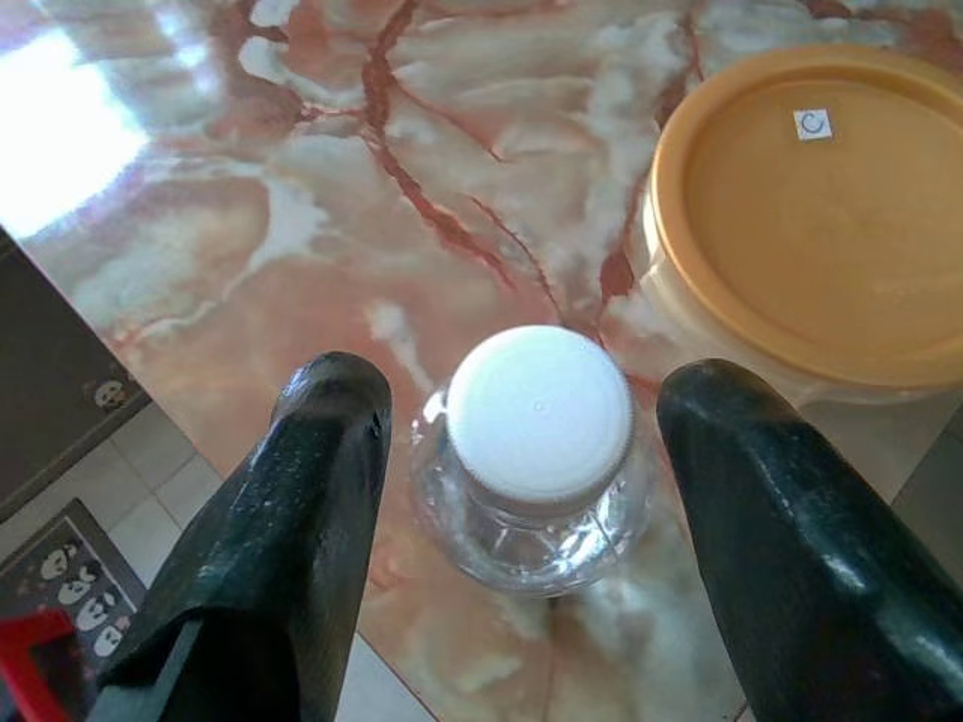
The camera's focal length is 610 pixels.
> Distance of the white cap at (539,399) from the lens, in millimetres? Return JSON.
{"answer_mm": 84}
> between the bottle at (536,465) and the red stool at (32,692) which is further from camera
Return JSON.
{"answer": "red stool"}
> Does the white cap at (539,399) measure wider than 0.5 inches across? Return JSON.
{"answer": true}
